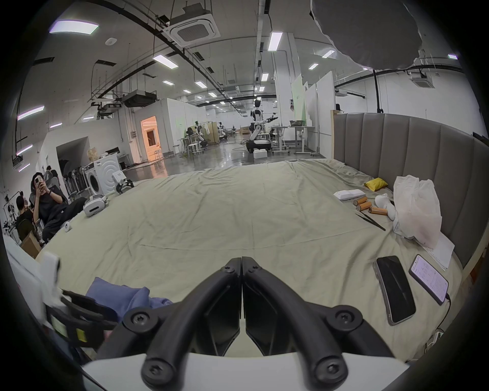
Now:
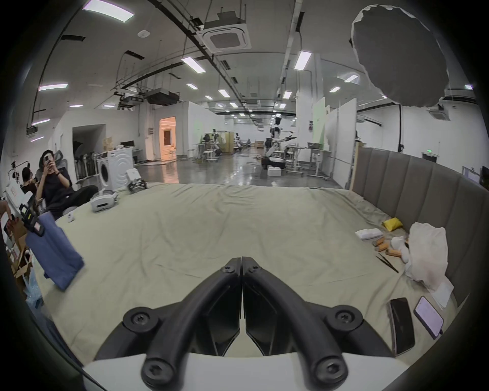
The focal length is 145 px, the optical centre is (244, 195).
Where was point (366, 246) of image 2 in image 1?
[346, 206]
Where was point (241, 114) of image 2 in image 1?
[222, 102]
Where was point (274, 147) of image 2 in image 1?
[257, 129]
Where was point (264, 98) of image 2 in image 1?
[243, 84]
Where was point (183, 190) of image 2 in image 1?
[166, 181]
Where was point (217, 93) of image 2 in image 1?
[194, 85]
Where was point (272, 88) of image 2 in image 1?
[249, 72]
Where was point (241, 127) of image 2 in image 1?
[224, 115]
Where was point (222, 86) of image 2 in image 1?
[198, 78]
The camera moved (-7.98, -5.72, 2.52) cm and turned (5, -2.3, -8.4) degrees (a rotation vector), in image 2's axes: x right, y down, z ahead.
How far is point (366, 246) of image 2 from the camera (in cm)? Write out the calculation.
In image 1: (346, 206)
Lens distortion: too large to triangulate
Depth: about 37.9 cm
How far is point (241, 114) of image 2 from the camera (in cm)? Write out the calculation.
In image 1: (222, 102)
Lens distortion: too large to triangulate
Depth: about 650.3 cm
